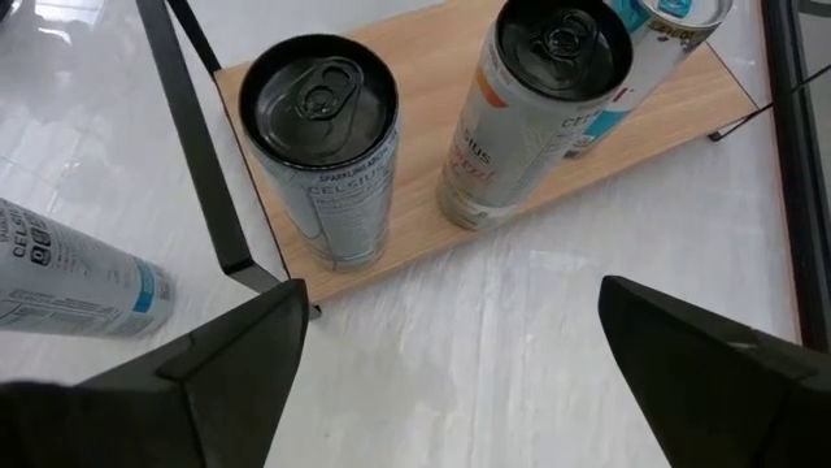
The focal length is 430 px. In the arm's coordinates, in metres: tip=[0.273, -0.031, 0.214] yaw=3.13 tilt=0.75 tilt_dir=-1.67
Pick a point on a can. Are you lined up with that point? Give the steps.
Can: at (555, 59)
Going straight down, the gripper lands at: (405, 372)
Error right in the picture: about 0.044 m
Error up in the picture: about 0.098 m
Picture right, in the arm's axes = (cos(yaw), sin(yaw)) = (cos(3.13), sin(3.13)) = (-1.000, 0.012)
Picture up, in the arm's axes = (-sin(yaw), cos(yaw)) = (-0.012, -1.000)
Move = error right * picture right + error up * picture up = 0.044 * (-1.000, 0.012) + 0.098 * (-0.012, -1.000) = (-0.045, -0.097) m
Goal = tip + move = (0.273, -0.031) + (-0.045, -0.097) = (0.228, -0.128) m
Distance to move = sqrt((-0.045)^2 + (-0.097)^2) = 0.107 m
Lined up (within 0.02 m)? 0.107 >= 0.02, so no
